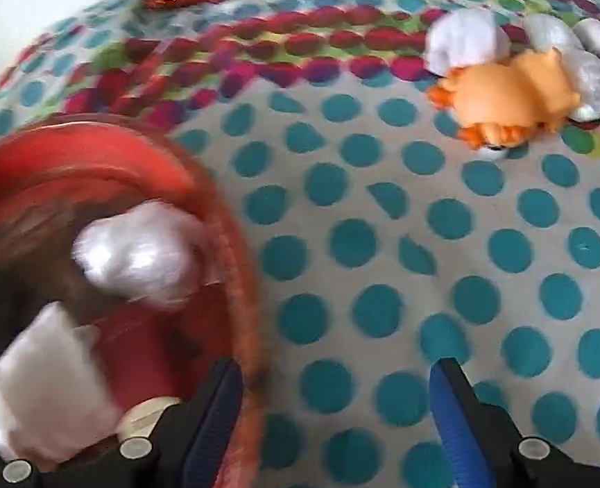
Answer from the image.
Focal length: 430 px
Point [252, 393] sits 14.2cm from the camera.
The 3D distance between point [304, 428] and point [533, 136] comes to 20.8cm.
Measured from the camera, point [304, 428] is 17.1cm away.
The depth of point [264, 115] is 24.7cm.
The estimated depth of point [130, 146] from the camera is 22.6cm.
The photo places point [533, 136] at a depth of 22.4cm.
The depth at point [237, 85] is 26.9cm.
